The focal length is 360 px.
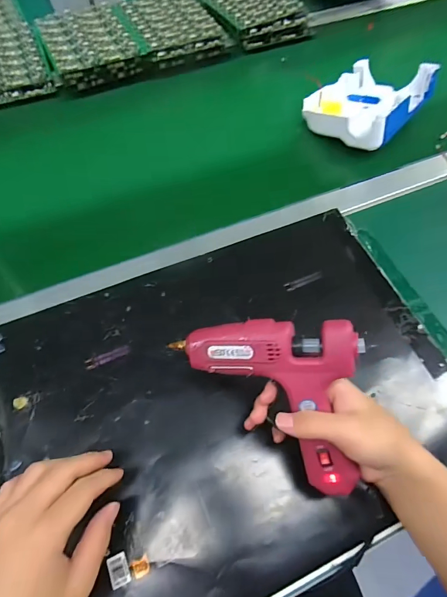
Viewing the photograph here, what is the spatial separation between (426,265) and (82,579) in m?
0.492

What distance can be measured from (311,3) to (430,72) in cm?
46.5

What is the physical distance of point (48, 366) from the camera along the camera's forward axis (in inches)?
15.83

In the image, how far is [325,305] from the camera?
1.485 ft

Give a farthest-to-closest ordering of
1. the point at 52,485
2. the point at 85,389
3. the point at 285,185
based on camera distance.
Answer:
the point at 285,185 > the point at 85,389 > the point at 52,485

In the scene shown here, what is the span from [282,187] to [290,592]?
515 millimetres

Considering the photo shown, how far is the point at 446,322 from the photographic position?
44.2cm

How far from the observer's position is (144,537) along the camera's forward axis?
13.04 inches

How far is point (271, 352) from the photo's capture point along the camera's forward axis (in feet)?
0.990

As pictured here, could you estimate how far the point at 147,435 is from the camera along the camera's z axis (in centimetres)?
37.2

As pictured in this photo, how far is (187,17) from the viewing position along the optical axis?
68.7 centimetres

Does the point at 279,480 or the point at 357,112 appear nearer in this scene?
the point at 279,480

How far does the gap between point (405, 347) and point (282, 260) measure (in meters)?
0.179

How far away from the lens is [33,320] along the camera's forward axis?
0.423 meters

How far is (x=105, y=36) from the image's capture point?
2.112 ft

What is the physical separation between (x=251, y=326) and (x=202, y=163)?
341 millimetres

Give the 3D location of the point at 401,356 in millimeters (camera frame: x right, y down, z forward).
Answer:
(205, 68, 420)

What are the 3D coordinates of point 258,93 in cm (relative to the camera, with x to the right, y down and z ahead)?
(5.5, -32.1, 57.8)

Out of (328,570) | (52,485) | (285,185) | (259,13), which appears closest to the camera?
(52,485)

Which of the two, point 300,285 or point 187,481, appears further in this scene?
point 300,285

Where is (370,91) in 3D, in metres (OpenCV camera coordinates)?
(0.248, -0.350, 0.623)

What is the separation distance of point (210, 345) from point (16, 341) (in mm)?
240

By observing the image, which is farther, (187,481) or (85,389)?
(85,389)
